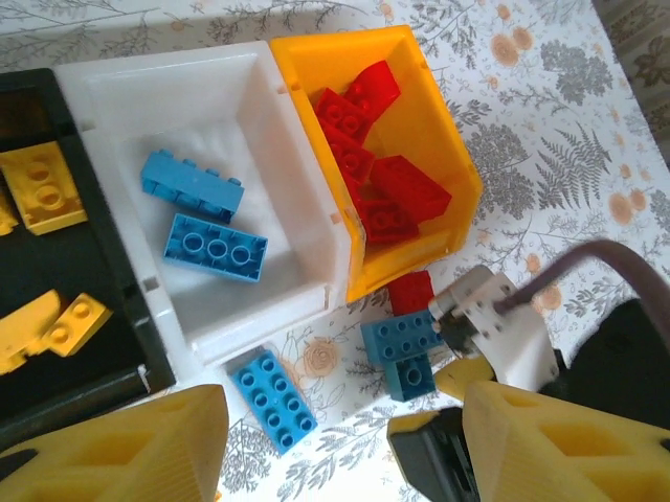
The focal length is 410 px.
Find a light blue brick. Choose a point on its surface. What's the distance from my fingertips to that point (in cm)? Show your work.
Where the fingertips would meet: at (346, 400), depth ≈ 9.4 cm
Light blue brick: at (274, 400), depth ≈ 27.5 cm
Forward = object depth - fingertip depth = 27.5 - 9.4 = 18.1 cm
Right of the fingertips ≈ -4.5 cm
Down from the fingertips ≈ 6.6 cm
Total distance = √(forward² + right² + down²) = √(18.1² + (-4.5)² + 6.6²) = 19.8 cm
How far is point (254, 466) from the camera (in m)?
0.280
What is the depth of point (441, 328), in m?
0.228
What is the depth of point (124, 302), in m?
0.200
